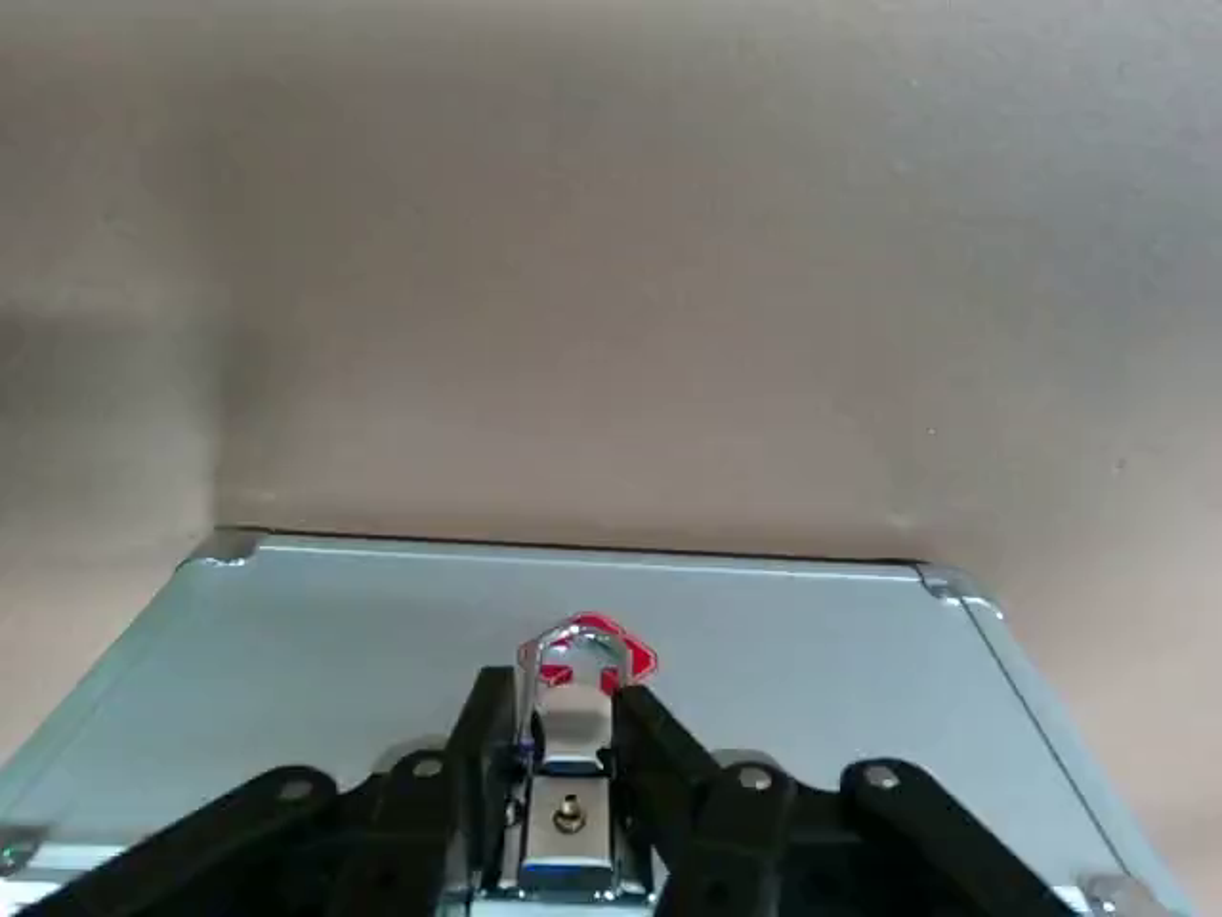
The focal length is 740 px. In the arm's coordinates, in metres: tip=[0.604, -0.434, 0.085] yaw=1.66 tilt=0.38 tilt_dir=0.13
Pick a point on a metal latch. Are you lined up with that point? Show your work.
Metal latch: pixel (573, 747)
Going straight down, the gripper lands at: (575, 709)
Gap right in the picture ≈ 0.001 m
Gap up in the picture ≈ -0.004 m
Picture right, in the arm's axes = (cos(yaw), sin(yaw)) = (cos(1.66), sin(1.66)) = (-0.089, 0.996)
Picture up, in the arm's axes = (-sin(yaw), cos(yaw)) = (-0.996, -0.089)
Move = gap right × picture right + gap up × picture up = 0.001 × (-0.089, 0.996) + (-0.004) × (-0.996, -0.089) = (0.004, 0.001) m
New position = tip + move = (0.604, -0.434) + (0.004, 0.001) = (0.608, -0.433) m
Length of the move = √(0.004² + 0.001²) = 0.004 m
Lined up (within 0.02 m)? 0.004 < 0.02, so yes
